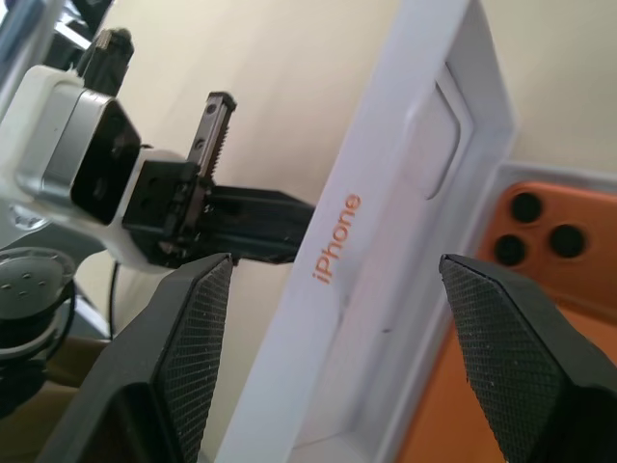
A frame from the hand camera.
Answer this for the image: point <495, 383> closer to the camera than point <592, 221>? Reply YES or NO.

YES

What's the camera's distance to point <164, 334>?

64 mm

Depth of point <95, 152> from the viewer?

130 mm

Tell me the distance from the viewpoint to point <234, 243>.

172 mm

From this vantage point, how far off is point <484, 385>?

81 mm

